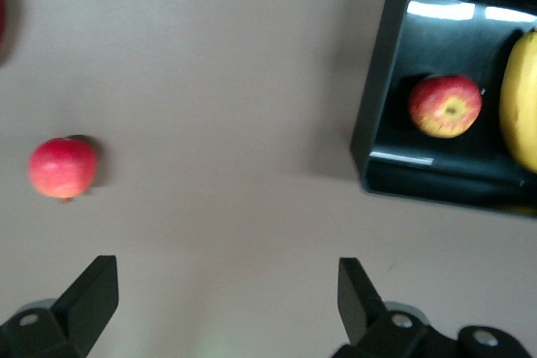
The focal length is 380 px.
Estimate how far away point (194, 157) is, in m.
0.518
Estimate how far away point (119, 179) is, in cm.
53.1
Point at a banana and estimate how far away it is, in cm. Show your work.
Position in the image: (529, 146)
Edge pixels: (521, 37), (531, 170)
Size in the image = sqrt((531 - 521)^2 + (170 - 37)^2) = 133 px
True size ≈ 16.7 cm
Depth = focal length * true size / size in the image = 380 * 16.7 / 133 = 47.7 cm
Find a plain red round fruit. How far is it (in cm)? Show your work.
Position in the image: (64, 164)
Edge pixels: (62, 138), (62, 200)
Size in the image = 200 - 138 = 62 px
True size ≈ 7.9 cm
Depth = focal length * true size / size in the image = 380 * 7.9 / 62 = 48.4 cm
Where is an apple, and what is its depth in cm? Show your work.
Position in the image: (445, 104)
Edge pixels: (445, 75), (445, 138)
Size in the image = 138 - 75 = 63 px
True size ≈ 7.2 cm
Depth = focal length * true size / size in the image = 380 * 7.2 / 63 = 43.4 cm
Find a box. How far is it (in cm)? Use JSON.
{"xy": [454, 18], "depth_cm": 45.5}
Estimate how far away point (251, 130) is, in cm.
50.4
